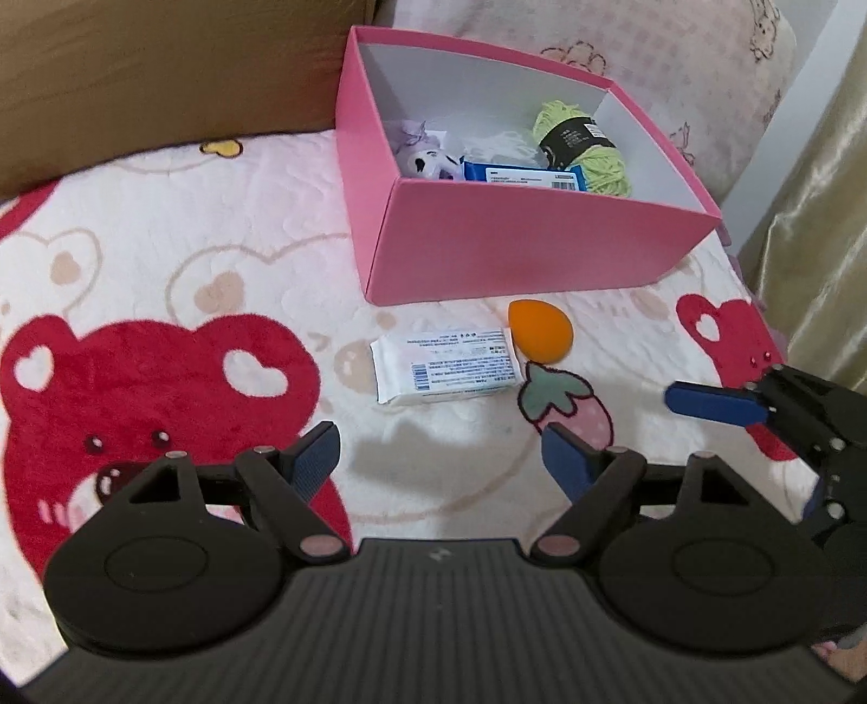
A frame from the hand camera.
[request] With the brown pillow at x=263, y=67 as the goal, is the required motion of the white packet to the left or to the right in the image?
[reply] Left.
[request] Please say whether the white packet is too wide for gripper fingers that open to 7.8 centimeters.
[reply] Nope.
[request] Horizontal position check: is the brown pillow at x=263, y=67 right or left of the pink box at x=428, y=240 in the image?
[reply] Left.
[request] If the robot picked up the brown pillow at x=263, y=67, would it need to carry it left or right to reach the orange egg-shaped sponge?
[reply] Right.
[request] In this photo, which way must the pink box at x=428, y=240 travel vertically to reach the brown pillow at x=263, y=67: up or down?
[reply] Up.
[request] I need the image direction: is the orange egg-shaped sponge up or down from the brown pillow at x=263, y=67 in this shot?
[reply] Down.
